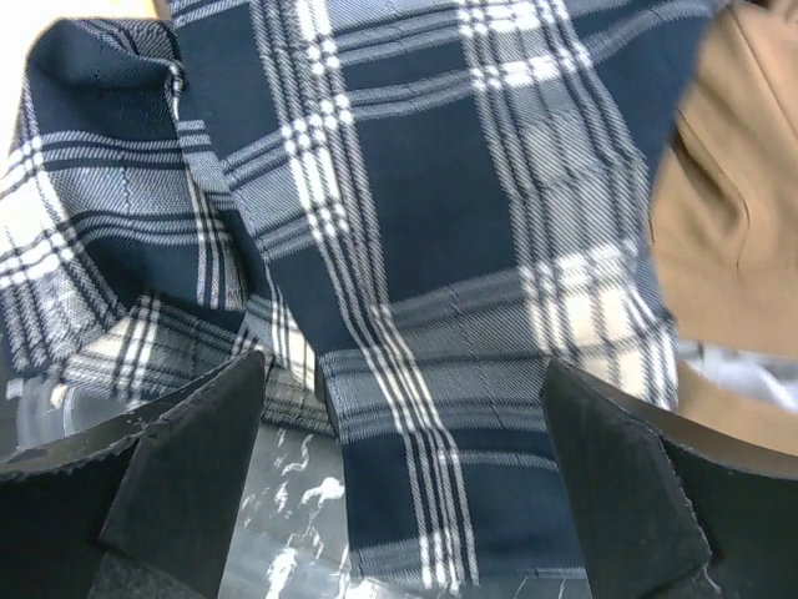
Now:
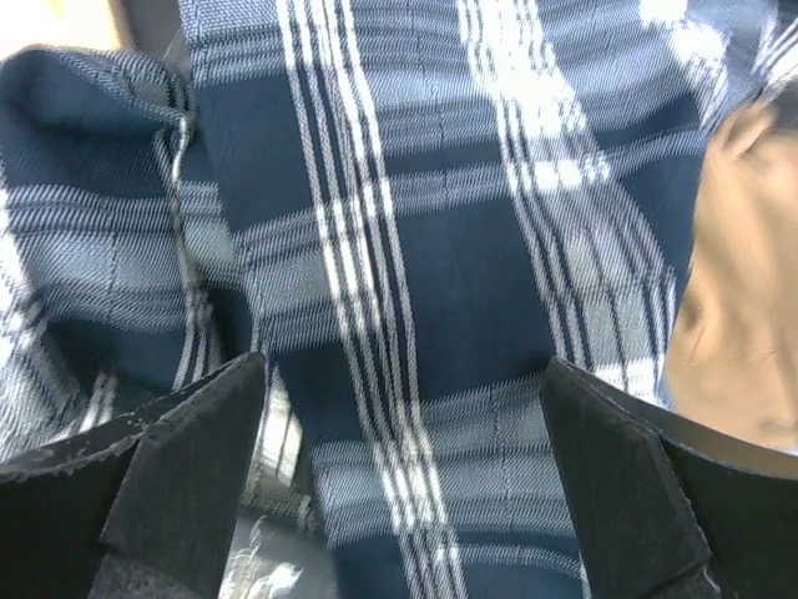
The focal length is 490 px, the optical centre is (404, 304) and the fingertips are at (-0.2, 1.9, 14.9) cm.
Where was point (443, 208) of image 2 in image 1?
[405, 115]
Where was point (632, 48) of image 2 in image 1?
out of view
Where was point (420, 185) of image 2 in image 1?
[382, 96]
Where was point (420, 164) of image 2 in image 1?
[381, 76]
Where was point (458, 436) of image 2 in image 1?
[432, 338]
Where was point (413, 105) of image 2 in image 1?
[369, 19]
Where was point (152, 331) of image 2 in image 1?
[172, 250]
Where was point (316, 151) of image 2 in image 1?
[278, 75]
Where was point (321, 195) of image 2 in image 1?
[286, 115]
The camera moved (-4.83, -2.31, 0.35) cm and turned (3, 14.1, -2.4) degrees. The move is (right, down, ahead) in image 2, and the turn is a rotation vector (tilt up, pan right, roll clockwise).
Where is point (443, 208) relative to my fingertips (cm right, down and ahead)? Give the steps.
In image 1: (405, 115)
Lens distortion: small
Corrected for the turn = (405, 115) rotated by (-3, -14.1, 2.4) degrees = (291, 137)
Shift in x = 291 − 443 = -152 px
Pixels from centre = 291 − 404 = -113 px
Depth = (focal length × move right − pixels from centre × move ahead) / shift = (490 × (-4.83) − (-113) × 0.35) / (-152) = (-2366.7 − (-39.55)) / (-152) = -2327.15 / (-152) = 15.3 cm
Right of the camera = (x − centre x) × depth / focal length = (443 − 404) × 15.3 / 490 = 1.2 cm
Down from the camera = (y − centre y) × depth / focal length = (208 − 304) × 15.3 / 490 = -3.0 cm
Offset = (right, down, depth) − fingertips = (1.2, -3.0, 15.3) − (-0.2, 1.9, 14.9) = (1.4, -4.9, 0.4) cm
Is that point where the fingertips would close? no
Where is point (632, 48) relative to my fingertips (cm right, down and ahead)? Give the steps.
In image 1: out of view, so can't triangulate
Depth by eye ≈ 18.0 cm
Right of the camera ≈ 8.5 cm
Down from the camera ≈ -9.6 cm
Offset = (right, down, depth) − fingertips = (8.5, -9.6, 18.0) − (-0.2, 1.9, 14.9) = (8.7, -11.5, 3.1) cm
Is that point where the fingertips would close? no
